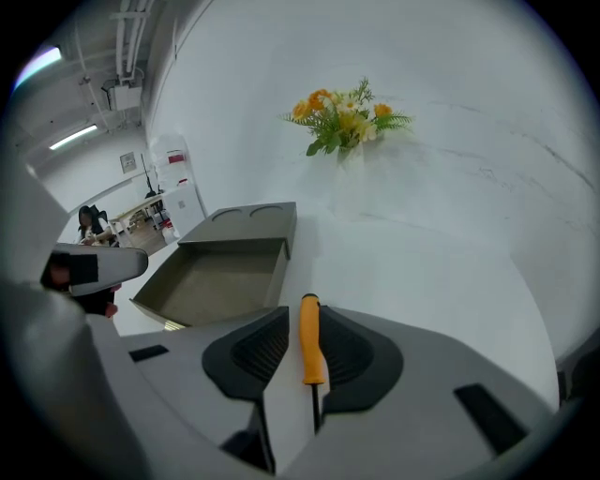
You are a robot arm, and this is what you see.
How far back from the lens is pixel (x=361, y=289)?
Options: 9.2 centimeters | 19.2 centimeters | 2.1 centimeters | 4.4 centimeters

19.2 centimeters

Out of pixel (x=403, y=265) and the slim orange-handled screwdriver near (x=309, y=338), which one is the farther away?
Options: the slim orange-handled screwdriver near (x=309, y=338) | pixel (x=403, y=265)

pixel (x=403, y=265)

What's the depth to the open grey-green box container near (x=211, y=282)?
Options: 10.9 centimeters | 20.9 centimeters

20.9 centimeters

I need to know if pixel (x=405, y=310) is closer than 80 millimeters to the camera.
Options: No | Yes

No

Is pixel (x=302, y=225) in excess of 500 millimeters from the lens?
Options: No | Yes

No

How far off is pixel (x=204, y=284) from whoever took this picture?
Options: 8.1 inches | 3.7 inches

8.1 inches

